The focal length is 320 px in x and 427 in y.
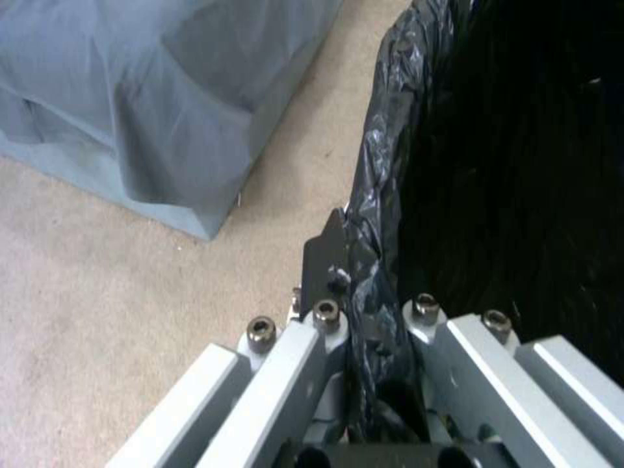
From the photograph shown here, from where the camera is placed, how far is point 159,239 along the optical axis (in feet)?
1.957

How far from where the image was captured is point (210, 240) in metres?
0.564

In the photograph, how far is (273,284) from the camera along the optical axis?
0.503 meters

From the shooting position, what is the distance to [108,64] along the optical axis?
333mm

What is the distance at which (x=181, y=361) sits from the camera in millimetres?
477

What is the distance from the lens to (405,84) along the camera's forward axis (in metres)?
0.122

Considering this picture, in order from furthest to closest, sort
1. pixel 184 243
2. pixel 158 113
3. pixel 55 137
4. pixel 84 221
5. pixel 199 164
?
pixel 84 221 > pixel 184 243 > pixel 55 137 > pixel 199 164 > pixel 158 113

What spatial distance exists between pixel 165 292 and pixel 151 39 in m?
0.314

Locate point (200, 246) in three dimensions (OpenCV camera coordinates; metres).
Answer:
(-0.197, 0.010, 0.567)

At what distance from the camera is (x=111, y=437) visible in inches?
17.61

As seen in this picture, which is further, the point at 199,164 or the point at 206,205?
the point at 206,205

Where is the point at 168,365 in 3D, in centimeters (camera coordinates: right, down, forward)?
(-21.5, 14.3, 47.9)

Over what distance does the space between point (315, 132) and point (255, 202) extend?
0.162 metres

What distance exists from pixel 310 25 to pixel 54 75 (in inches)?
15.58

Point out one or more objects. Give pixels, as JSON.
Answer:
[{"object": "bag", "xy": [380, 214]}]

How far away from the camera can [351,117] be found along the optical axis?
2.075ft

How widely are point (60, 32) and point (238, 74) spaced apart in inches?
7.90

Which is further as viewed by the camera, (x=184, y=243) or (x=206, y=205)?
(x=184, y=243)
